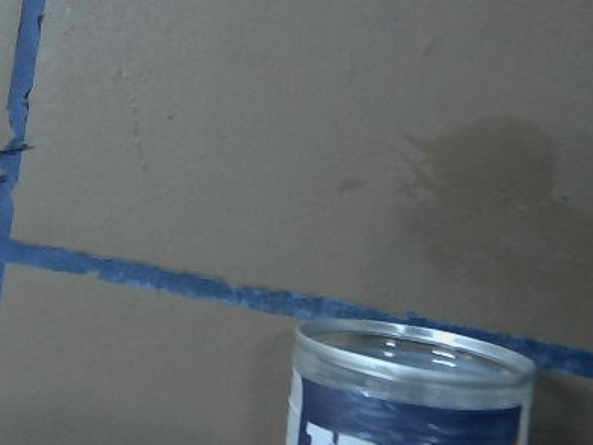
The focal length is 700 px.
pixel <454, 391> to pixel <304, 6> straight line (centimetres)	15.7
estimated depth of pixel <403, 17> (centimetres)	26.9
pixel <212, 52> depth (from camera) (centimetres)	27.8
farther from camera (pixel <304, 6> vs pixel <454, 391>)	pixel <304, 6>
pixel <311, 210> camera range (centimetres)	27.3
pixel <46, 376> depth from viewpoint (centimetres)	28.7
